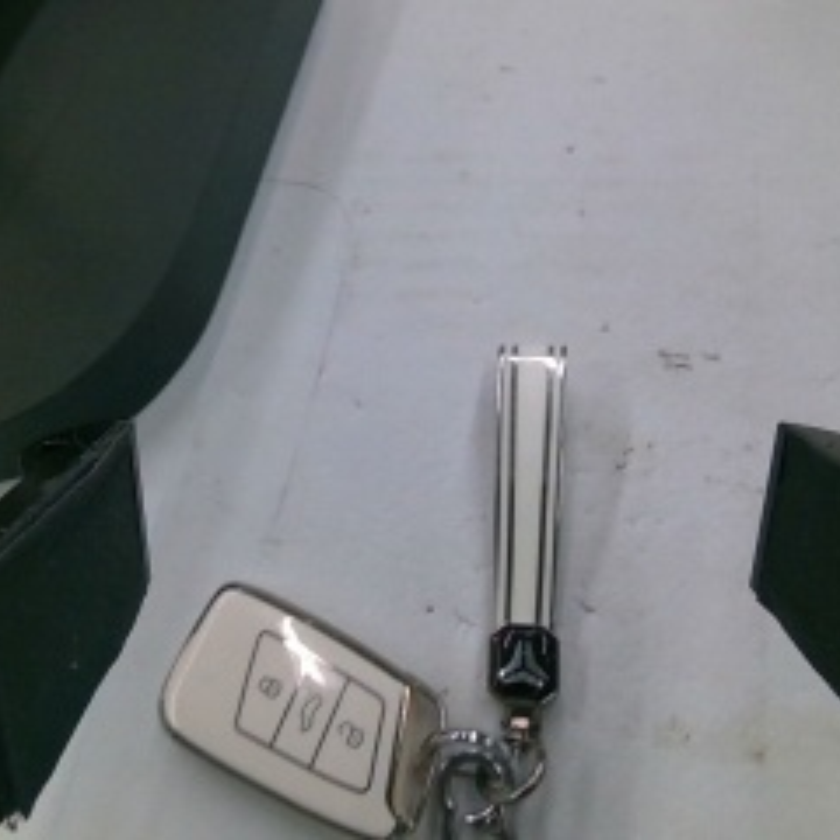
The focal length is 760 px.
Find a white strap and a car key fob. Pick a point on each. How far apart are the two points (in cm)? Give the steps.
White strap: at (526, 488), depth: about 19.5 cm
Car key fob: at (309, 698), depth: about 17.4 cm
Gap in the image plane: about 7.1 cm
Depth gap = 19.5 - 17.4 = 2.1 cm
Straight-line distance = sqrt(gap in the image plane^2 + depth gap^2) = sqrt(7.1^2 + 2.1^2) = 7.4 cm
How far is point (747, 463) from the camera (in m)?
0.195
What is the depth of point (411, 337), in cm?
22.8
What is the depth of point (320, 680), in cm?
17.6
